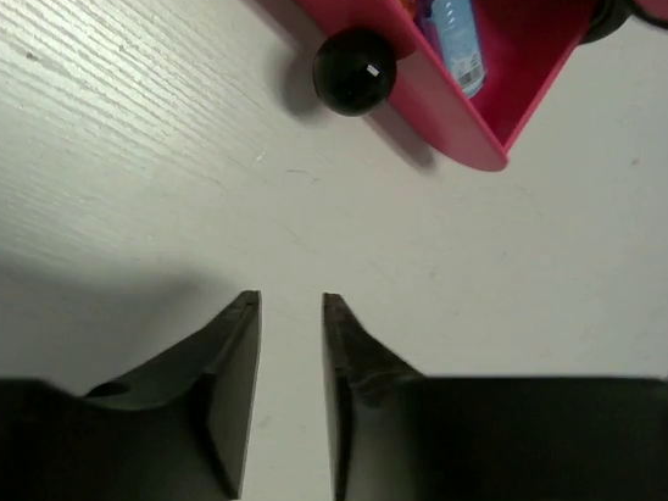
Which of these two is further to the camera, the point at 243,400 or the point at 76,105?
the point at 76,105

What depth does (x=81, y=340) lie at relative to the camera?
16.0 cm

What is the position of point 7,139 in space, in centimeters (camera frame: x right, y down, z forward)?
(-9.5, -3.2, 13.2)

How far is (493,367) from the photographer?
1.137 feet

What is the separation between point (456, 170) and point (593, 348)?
29.2cm

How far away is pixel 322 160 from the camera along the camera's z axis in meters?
0.206

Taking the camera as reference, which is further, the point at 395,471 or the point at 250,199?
the point at 250,199

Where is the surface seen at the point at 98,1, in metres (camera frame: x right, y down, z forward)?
(-0.071, -0.075, 0.138)

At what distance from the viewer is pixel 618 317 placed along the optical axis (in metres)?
0.479

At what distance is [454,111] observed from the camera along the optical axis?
190 millimetres

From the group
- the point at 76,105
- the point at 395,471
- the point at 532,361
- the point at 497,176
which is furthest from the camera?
the point at 532,361

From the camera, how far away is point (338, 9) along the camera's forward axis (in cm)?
16.8

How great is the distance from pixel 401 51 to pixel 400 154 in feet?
0.227

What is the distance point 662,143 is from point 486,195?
0.857 ft

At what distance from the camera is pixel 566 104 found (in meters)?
0.320

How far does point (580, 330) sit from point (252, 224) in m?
0.354

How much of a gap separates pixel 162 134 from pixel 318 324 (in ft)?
0.373

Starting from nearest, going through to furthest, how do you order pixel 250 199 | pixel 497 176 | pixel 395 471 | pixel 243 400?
pixel 395 471, pixel 243 400, pixel 250 199, pixel 497 176

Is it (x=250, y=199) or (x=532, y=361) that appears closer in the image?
(x=250, y=199)

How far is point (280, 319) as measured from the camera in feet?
0.700

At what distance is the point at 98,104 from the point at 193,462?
0.124 meters

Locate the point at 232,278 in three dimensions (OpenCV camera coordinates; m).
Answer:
(-0.041, 0.011, 0.192)

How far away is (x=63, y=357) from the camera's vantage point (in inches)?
6.20
